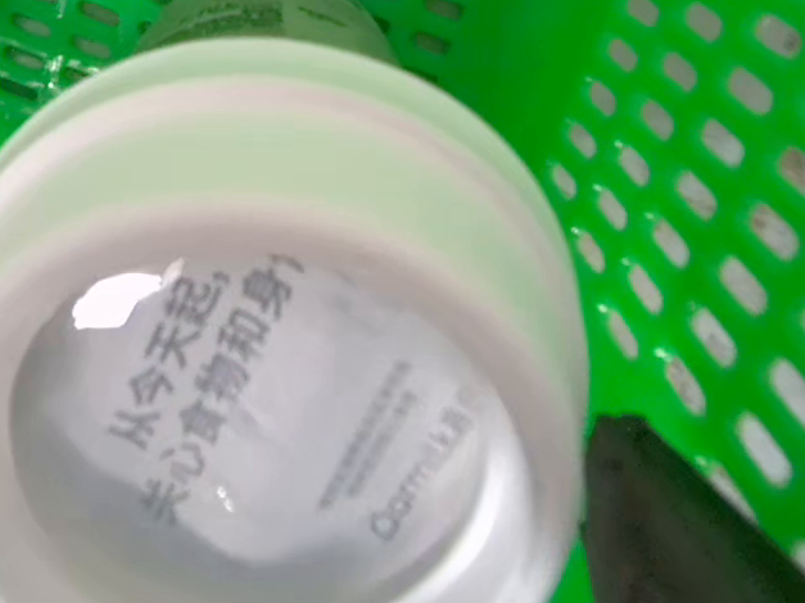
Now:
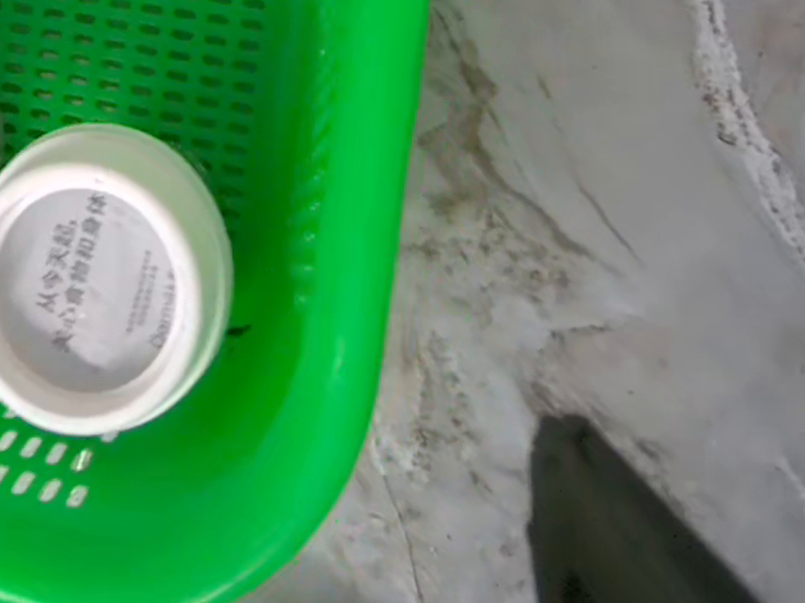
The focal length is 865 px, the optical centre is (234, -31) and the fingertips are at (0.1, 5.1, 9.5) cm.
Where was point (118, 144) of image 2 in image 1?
[342, 107]
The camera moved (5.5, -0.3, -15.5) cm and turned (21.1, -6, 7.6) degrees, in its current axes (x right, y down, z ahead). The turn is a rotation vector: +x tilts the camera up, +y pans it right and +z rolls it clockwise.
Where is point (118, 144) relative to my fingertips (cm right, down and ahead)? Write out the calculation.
Same point in image 1: (342, 107)
Lens distortion: small
Without the rotation = (342, 107) rotated by (-21.1, 6, -7.6) degrees = (502, 452)
Shift in x = 502 − 118 = 384 px
Pixels from centre = 502 − 234 = 268 px
Depth = (focal length × move right − pixels from centre × move ahead) ÷ shift = (865 × 5.5 − 268 × (-15.5)) ÷ 384 = (4757.5 − (-4154)) ÷ 384 = 8911.5 ÷ 384 = 23.2 cm
Right of the camera ≈ -3.1 cm
Down from the camera ≈ 4.4 cm
From the fingertips = (right, down, depth) − fingertips = (-3.1, 4.4, 23.2) − (0.1, 5.1, 9.5) = (-3.2, -0.7, 13.7) cm
Would closing now pinch that exact spot? no
